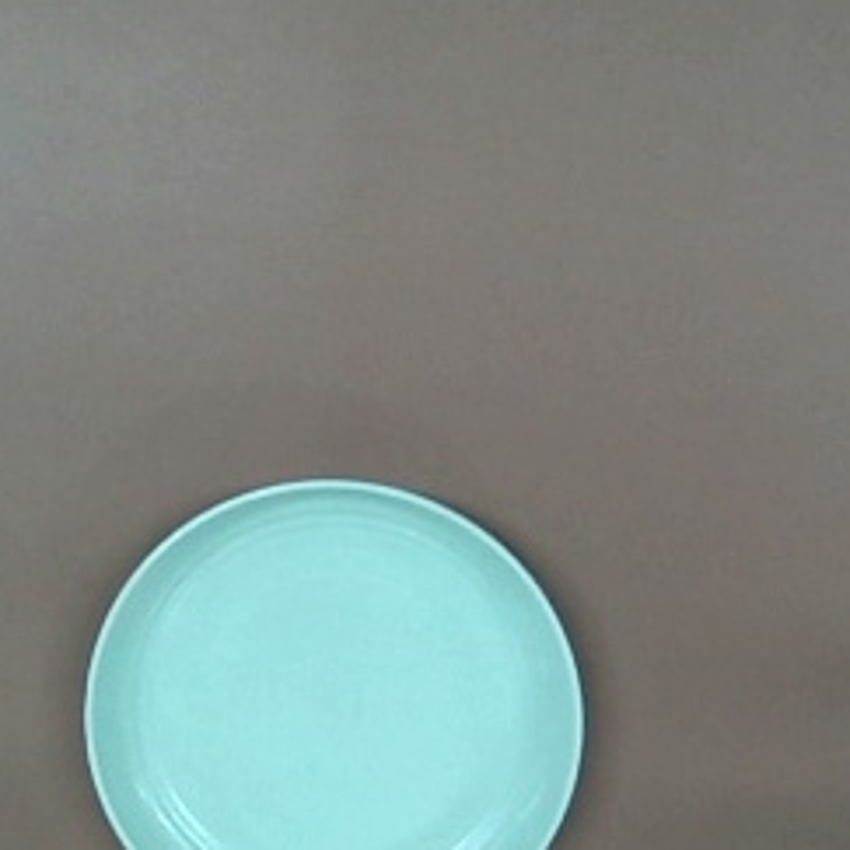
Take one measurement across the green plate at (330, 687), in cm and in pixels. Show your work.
Real size ≈ 19.8 cm
Opposite edges: (89, 718), (582, 718)
Apparent size = 582 - 89 = 493 px
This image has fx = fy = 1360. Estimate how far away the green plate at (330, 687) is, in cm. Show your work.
Depth = focal length * real size / apparent size = 1360 * 19.8 / 493 = 54.6 cm
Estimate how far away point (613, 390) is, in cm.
53.8
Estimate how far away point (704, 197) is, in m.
0.524
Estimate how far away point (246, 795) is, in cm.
56.4
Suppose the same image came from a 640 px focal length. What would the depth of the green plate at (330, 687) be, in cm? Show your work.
Depth = focal length * real size / apparent size = 640 * 19.8 / 493 = 25.7 cm
